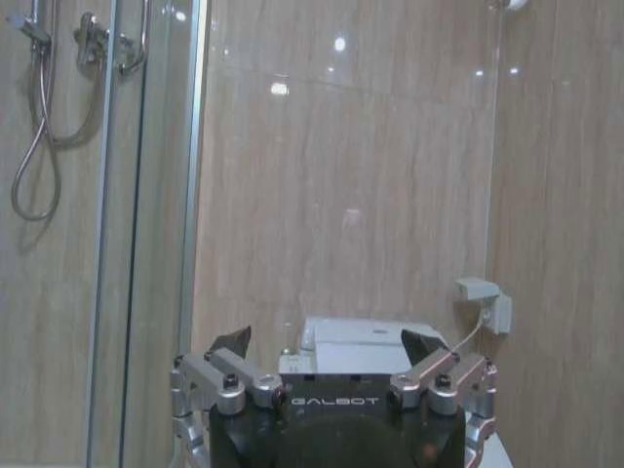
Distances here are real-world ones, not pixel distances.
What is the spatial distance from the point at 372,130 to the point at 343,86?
0.149 m

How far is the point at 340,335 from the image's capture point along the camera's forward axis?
2.685 ft

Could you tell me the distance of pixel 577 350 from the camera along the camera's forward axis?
2.559 ft

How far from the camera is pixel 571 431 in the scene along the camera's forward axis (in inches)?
30.71

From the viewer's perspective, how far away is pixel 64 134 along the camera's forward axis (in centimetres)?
95.2

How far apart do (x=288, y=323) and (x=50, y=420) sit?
72.1 cm

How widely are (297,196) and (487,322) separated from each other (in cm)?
69.9

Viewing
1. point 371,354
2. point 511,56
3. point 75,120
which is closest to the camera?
point 371,354

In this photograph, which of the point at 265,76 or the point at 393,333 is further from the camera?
the point at 265,76

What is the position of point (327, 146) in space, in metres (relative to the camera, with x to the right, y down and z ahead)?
(0.033, -0.245, 1.068)

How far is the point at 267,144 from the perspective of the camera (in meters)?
1.042

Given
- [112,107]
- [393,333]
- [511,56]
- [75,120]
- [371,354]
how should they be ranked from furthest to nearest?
[511,56], [75,120], [393,333], [371,354], [112,107]

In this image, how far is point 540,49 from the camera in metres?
0.964

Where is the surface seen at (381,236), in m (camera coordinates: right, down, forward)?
(0.220, -0.019, 1.089)

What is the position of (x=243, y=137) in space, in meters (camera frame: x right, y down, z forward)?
(-0.241, -0.259, 1.032)

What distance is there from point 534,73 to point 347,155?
0.605 meters

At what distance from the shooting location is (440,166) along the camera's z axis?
111.7 centimetres

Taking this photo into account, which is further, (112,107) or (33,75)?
(33,75)

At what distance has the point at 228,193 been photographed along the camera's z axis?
1.023 metres

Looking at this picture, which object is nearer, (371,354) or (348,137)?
(371,354)

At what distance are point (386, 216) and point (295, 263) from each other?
0.332 m

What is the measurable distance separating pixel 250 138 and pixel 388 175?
0.475 meters

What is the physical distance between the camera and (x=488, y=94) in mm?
1141
